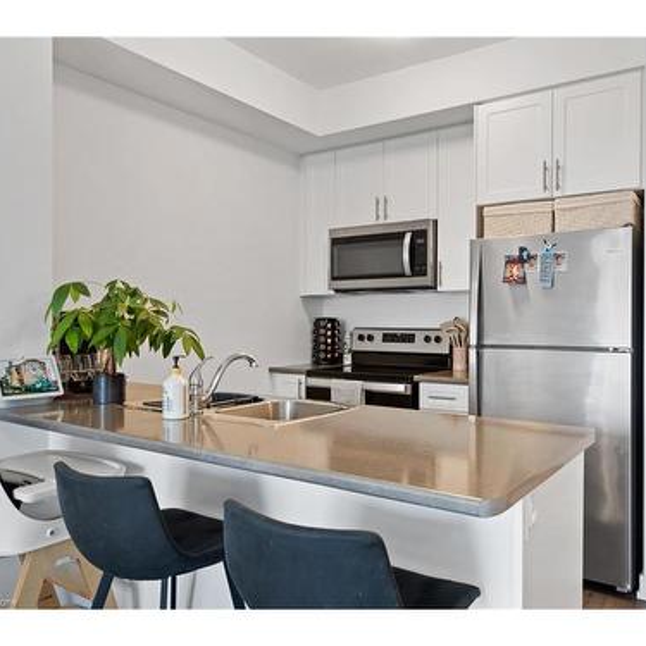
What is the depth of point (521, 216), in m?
3.006
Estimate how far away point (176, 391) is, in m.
1.975
